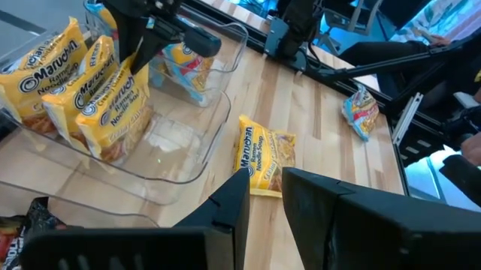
Measured along the approach axis, the fingertips are short of the yellow packet located at column 266, row 154 by 0.302m.
Measured along the approach axis, the fingertips are short of the black noodle packet located at column 40, row 221 by 0.079m.
In the wrist camera image, pointing straight at the black noodle packet located at column 40, row 221 requires the gripper to move down.
To bring the tool in line with the black noodle packet located at column 40, row 221, nudge it left.
To be in line with the yellow packet located at column 266, row 154, the fingertips should slide 0.031m right.
